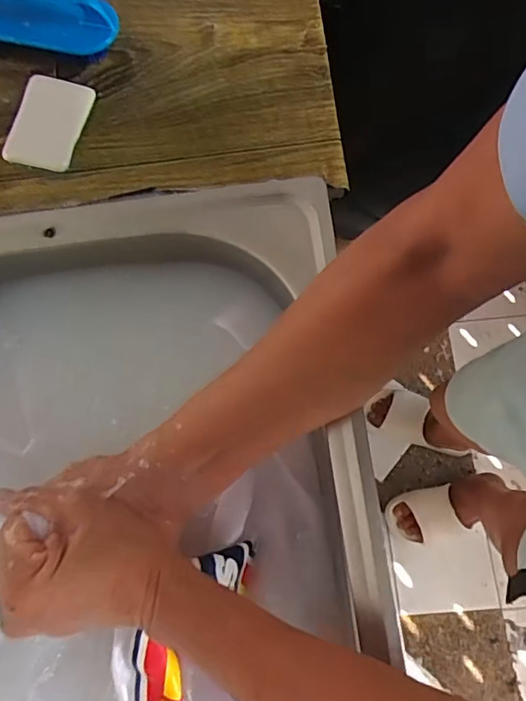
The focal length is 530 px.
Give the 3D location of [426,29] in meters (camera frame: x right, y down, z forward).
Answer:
(0.289, -0.567, 0.927)

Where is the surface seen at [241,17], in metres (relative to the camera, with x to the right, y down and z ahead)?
(-0.018, -0.275, 0.434)

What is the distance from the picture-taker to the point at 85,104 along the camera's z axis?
412 mm

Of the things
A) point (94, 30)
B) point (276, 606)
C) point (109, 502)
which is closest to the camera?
point (109, 502)

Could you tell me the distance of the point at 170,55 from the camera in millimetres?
429

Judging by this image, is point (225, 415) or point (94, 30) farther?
point (94, 30)

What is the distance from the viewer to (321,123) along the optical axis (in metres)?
0.408

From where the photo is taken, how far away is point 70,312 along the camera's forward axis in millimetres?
432

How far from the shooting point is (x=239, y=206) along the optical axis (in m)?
0.393

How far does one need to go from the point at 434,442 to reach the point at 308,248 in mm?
835

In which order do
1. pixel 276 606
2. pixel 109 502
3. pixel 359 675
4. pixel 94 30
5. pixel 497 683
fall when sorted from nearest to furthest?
1. pixel 359 675
2. pixel 109 502
3. pixel 276 606
4. pixel 94 30
5. pixel 497 683

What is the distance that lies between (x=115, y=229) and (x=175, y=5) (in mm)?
206

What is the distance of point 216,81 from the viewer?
420 millimetres

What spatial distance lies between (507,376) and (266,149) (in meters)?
0.335

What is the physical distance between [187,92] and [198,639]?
0.383m

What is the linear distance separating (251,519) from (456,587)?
86.1 centimetres

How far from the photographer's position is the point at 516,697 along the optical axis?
1.014 metres

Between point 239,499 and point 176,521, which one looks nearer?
point 176,521

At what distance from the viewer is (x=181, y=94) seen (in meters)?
0.419

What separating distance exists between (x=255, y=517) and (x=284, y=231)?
20.9 cm

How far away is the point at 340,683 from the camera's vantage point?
10.31 inches

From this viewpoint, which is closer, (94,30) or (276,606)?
(276,606)

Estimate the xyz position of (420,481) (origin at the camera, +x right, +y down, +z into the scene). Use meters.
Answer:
(0.330, 0.275, 1.114)
